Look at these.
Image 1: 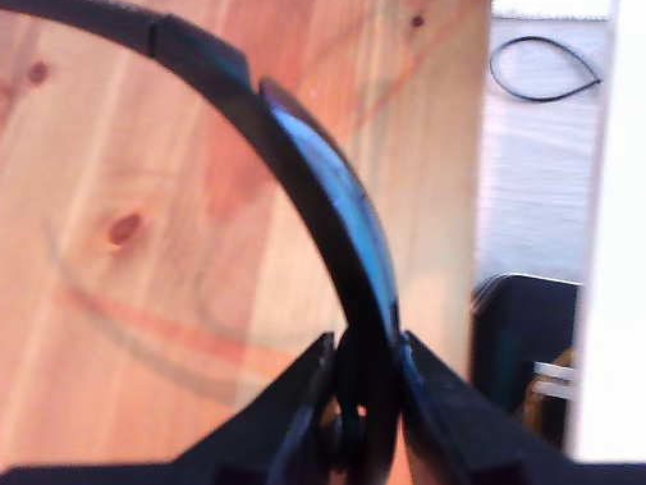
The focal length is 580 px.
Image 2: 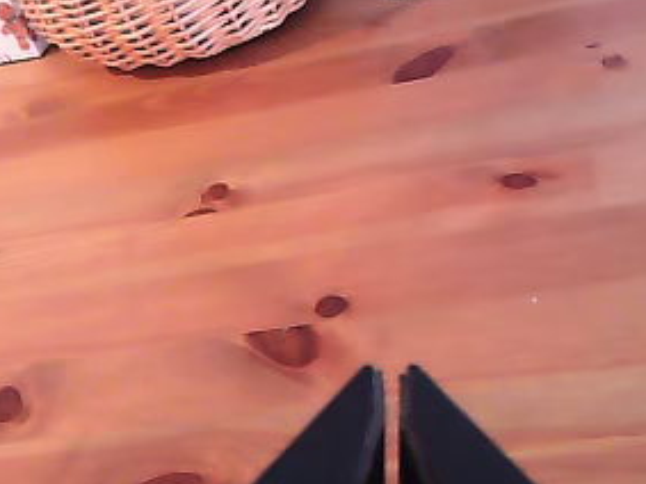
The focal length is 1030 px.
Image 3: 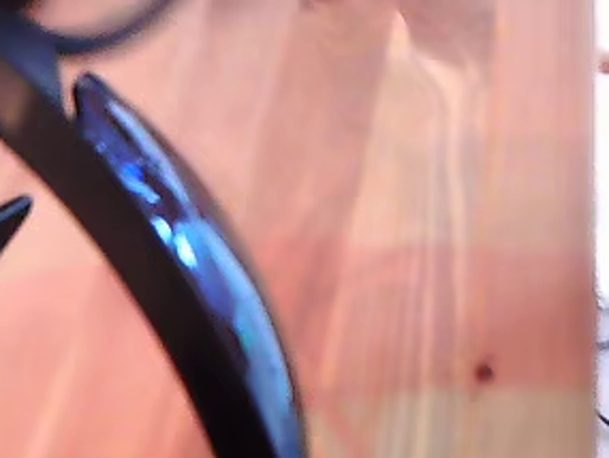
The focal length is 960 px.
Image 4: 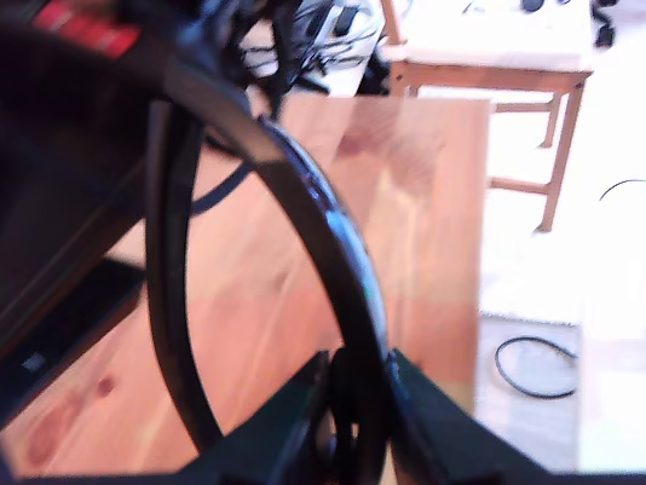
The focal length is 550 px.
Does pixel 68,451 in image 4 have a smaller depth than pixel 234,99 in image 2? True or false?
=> True
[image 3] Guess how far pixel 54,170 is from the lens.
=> About 9.1 cm
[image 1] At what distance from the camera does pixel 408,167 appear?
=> About 24.6 cm
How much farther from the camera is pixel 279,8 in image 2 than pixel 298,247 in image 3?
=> 27.3 cm
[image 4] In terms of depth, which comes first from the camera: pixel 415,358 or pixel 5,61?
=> Pixel 5,61
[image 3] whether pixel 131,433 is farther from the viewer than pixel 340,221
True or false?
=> False
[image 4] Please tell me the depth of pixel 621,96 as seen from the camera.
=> About 210.3 cm
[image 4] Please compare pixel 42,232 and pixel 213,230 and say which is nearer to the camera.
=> Pixel 42,232
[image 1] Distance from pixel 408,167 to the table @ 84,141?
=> About 15.4 cm
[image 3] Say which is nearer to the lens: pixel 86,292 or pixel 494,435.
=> Pixel 494,435
